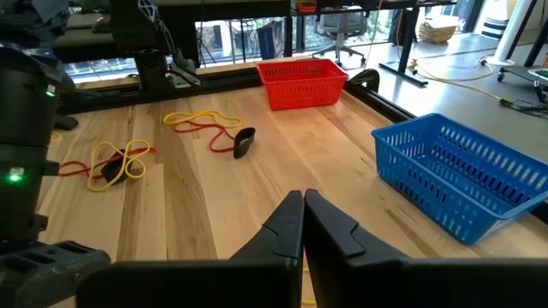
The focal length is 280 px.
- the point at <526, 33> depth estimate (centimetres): 331
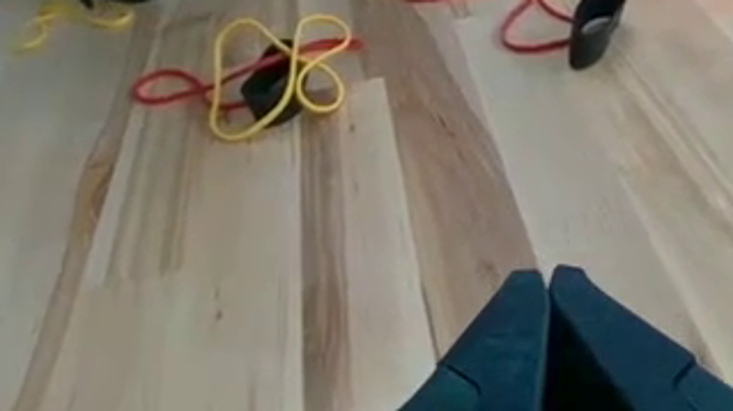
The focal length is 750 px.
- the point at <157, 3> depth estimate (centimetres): 50
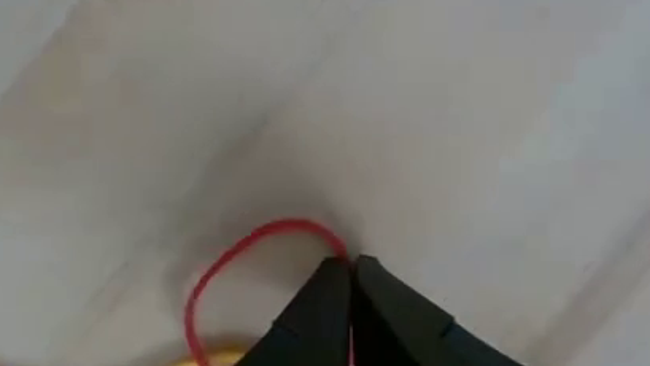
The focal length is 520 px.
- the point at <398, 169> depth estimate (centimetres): 11
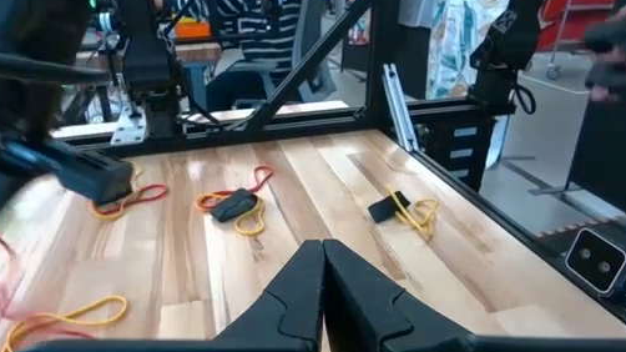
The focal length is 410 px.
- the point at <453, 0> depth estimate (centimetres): 271
